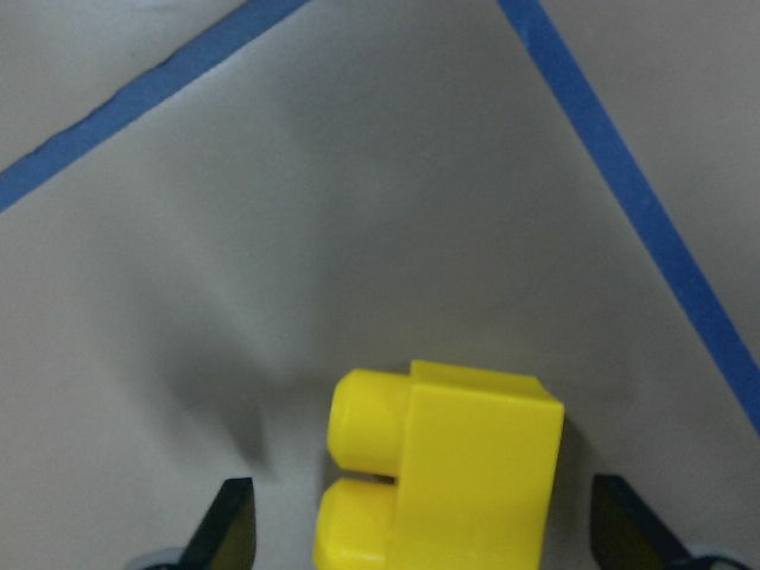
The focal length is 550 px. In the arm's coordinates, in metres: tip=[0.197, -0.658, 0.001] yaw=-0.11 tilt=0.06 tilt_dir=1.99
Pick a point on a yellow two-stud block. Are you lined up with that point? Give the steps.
Yellow two-stud block: at (476, 464)
Spot straight below the gripper: (425, 484)
Offset right in the image ≈ 0.010 m
Offset up in the image ≈ 0.018 m
Image right, in the arm's axes = (cos(yaw), sin(yaw)) = (cos(-0.11), sin(-0.11)) = (0.994, -0.110)
Image up, in the arm's axes = (-sin(yaw), cos(yaw)) = (0.110, 0.994)
Move = offset right × image right + offset up × image up = 0.010 × (0.994, -0.110) + 0.018 × (0.110, 0.994) = (0.012, 0.017) m
New position = tip + move = (0.197, -0.658) + (0.012, 0.017) = (0.209, -0.641) m
Distance to move = √(0.012² + 0.017²) = 0.021 m
Lined up (within 0.02 m)? 0.021 ≥ 0.02, so no
